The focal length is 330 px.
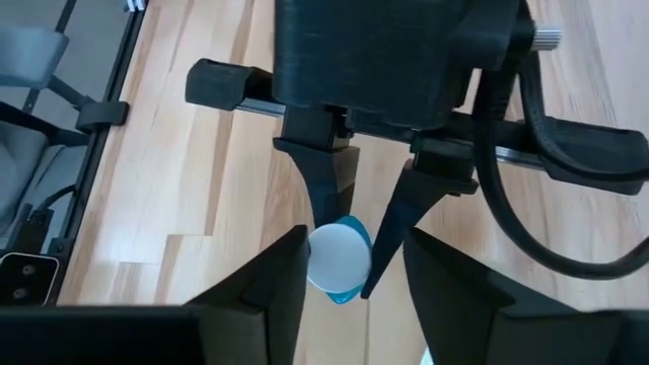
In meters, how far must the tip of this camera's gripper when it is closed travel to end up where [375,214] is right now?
0.146

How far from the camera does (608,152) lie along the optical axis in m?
0.104

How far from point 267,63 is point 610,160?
11.29 inches

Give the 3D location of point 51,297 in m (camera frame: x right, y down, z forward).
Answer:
(-0.237, 0.099, 0.283)

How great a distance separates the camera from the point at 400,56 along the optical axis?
71mm

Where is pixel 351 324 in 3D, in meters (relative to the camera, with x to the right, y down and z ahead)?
(0.019, 0.099, 0.231)

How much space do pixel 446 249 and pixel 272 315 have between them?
0.156 feet

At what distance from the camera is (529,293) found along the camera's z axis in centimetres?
6.3

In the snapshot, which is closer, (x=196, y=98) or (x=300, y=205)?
(x=196, y=98)

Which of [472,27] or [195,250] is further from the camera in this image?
[195,250]

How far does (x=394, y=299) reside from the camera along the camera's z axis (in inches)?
9.06

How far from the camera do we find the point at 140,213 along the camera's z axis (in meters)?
0.300

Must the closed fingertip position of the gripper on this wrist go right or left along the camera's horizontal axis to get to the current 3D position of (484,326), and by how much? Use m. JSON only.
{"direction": "right", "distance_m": 0.019}

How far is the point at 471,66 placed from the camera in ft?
0.232

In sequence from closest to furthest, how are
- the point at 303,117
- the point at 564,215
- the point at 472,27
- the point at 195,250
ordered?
1. the point at 472,27
2. the point at 303,117
3. the point at 564,215
4. the point at 195,250

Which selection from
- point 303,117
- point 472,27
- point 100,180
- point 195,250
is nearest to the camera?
point 472,27

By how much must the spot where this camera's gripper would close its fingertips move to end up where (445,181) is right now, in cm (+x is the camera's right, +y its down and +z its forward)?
(3.4, -1.9, 1.3)

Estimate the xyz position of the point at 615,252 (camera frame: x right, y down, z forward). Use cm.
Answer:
(18.7, 4.5, 21.0)

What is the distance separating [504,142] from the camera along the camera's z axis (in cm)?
12.4

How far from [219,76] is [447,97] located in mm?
105

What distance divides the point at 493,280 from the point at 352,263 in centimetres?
4.7

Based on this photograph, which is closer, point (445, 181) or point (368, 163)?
point (445, 181)

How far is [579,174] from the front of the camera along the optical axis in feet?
0.344

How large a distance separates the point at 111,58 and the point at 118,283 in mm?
258

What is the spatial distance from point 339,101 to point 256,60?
0.278 m

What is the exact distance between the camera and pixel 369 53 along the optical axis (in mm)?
73

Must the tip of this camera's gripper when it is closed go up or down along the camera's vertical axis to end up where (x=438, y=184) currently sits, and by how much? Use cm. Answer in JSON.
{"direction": "up", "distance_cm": 1.8}
